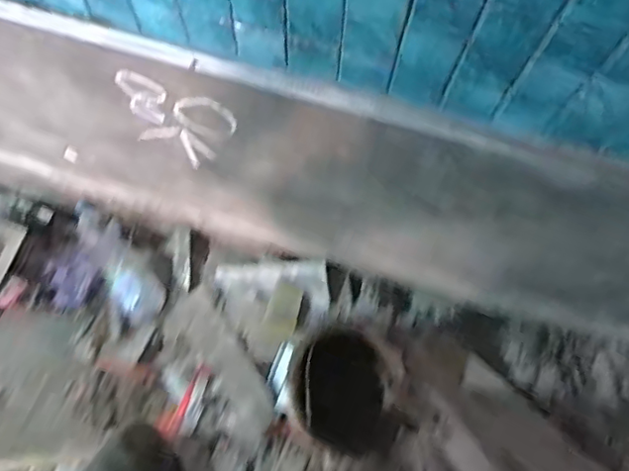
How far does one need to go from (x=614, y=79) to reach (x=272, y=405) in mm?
1006

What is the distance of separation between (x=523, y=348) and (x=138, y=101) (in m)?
0.96

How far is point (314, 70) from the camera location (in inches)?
21.93

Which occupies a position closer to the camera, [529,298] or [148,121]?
[148,121]

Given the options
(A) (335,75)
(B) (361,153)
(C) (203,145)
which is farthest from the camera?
(C) (203,145)

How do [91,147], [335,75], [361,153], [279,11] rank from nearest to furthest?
[279,11]
[335,75]
[361,153]
[91,147]

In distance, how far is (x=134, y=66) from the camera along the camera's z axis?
0.69 metres

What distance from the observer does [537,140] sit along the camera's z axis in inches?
22.40

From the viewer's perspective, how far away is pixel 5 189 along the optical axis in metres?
1.47

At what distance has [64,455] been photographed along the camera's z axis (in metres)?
1.26

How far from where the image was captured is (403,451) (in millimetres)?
1229

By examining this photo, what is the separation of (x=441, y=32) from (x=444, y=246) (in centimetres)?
60.7

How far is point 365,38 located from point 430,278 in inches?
34.92

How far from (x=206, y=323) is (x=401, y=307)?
44.2 cm

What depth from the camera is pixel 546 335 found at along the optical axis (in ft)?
4.20

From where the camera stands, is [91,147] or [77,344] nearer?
[91,147]

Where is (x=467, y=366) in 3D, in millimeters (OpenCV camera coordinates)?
(319, 275, 1237)

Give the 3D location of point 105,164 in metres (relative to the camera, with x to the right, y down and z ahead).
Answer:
(-0.368, -0.125, 1.024)

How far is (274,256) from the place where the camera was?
134.0cm

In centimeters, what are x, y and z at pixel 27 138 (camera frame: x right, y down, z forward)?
(-50.6, -17.2, 102.5)

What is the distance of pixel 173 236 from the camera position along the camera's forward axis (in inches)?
55.06

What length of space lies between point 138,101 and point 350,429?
81.3 centimetres

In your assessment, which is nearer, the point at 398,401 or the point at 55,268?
the point at 398,401
